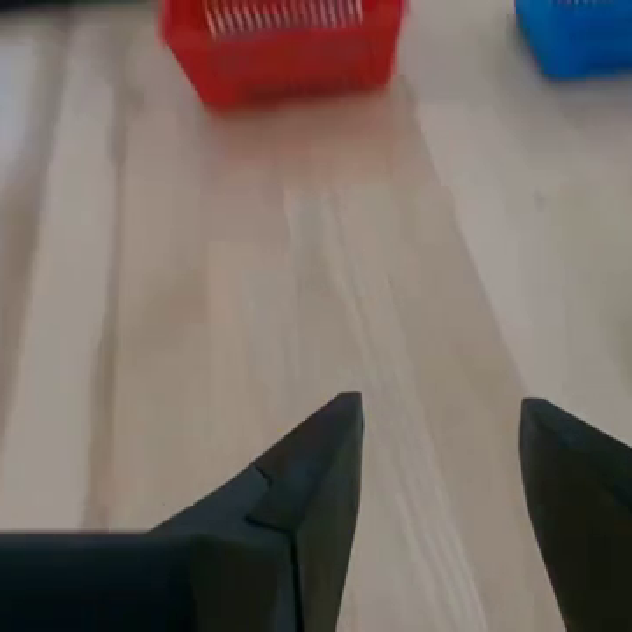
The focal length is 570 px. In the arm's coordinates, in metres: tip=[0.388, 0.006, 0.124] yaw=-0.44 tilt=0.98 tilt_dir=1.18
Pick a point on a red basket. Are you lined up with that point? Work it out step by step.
Red basket: pixel (262, 50)
Spot straight below the gripper: (447, 568)
Gap right in the image ≈ -0.095 m
Gap up in the image ≈ 0.281 m
Image right, in the arm's axes = (cos(yaw), sin(yaw)) = (cos(-0.44), sin(-0.44)) = (0.905, -0.426)
Image up, in the arm's axes = (-sin(yaw), cos(yaw)) = (0.426, 0.905)
Move = gap right × image right + gap up × image up = -0.095 × (0.905, -0.426) + 0.281 × (0.426, 0.905) = (0.034, 0.295) m
Goal = tip + move = (0.388, 0.006) + (0.034, 0.295) = (0.422, 0.301) m
Length of the move = √(0.034² + 0.295²) = 0.297 m
Lined up (within 0.02 m)? 0.297 ≥ 0.02, so no
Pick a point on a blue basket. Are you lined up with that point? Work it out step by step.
Blue basket: pixel (594, 37)
Spot straight below the gripper: (447, 568)
Gap right in the image ≈ 0.112 m
Gap up in the image ≈ 0.311 m
Image right, in the arm's axes = (cos(yaw), sin(yaw)) = (cos(-0.44), sin(-0.44)) = (0.905, -0.426)
Image up, in the arm's axes = (-sin(yaw), cos(yaw)) = (0.426, 0.905)
Move = gap right × image right + gap up × image up = 0.112 × (0.905, -0.426) + 0.311 × (0.426, 0.905) = (0.234, 0.234) m
Goal = tip + move = (0.388, 0.006) + (0.234, 0.234) = (0.622, 0.240) m
Length of the move = √(0.234² + 0.234²) = 0.331 m
Lined up (within 0.02 m)? 0.331 ≥ 0.02, so no
